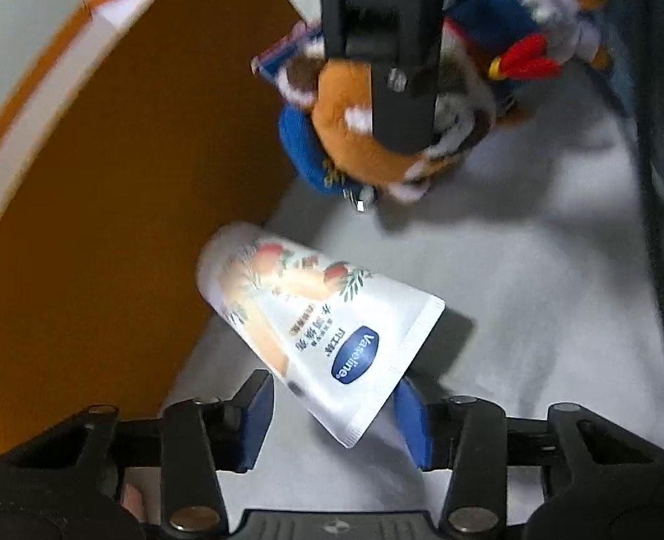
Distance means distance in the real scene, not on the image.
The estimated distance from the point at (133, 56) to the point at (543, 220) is 17 cm.
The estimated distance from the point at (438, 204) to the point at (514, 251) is 4 cm.
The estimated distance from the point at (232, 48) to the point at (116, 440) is 17 cm.
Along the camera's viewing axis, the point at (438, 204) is 20 cm out.
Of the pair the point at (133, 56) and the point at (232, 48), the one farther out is the point at (232, 48).
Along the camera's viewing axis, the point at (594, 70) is 18 cm out.
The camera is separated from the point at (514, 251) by 17 cm.
